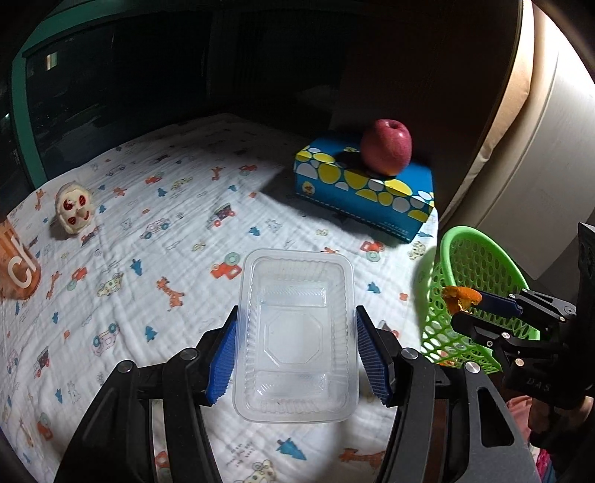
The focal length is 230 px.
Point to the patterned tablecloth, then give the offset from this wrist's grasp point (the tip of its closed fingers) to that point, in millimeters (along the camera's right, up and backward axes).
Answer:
[149,208], offset (-253, 110, -199)

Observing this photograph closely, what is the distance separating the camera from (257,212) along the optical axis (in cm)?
35.2

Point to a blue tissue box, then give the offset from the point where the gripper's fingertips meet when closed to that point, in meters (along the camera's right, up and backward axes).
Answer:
(364,190), offset (0.099, 0.126, -0.183)

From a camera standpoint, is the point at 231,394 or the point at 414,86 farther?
the point at 414,86

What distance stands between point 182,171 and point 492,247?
639 mm

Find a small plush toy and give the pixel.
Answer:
[74, 208]

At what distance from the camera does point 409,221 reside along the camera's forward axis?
1.044 feet

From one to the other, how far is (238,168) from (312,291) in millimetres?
389

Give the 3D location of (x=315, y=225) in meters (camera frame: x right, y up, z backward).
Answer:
(0.029, 0.042, -0.350)

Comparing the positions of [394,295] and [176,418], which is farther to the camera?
[394,295]

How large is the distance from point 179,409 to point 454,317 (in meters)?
0.178

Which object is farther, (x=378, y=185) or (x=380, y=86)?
(x=380, y=86)

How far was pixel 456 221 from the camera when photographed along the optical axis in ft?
2.511

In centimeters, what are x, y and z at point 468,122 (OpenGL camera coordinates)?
(31.3, 23.8, -27.8)

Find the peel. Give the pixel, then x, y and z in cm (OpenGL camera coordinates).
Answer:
(459, 297), at (13.0, -3.6, -14.6)

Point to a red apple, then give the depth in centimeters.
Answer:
(387, 147), 27.1 centimeters

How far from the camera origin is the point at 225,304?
0.813 ft

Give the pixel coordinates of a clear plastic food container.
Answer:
[296, 334]

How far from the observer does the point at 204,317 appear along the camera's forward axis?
233 mm

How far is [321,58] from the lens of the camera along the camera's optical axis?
0.430m

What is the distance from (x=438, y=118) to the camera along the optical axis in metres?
0.309

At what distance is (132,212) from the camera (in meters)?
0.317

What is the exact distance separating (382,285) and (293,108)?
1.830ft
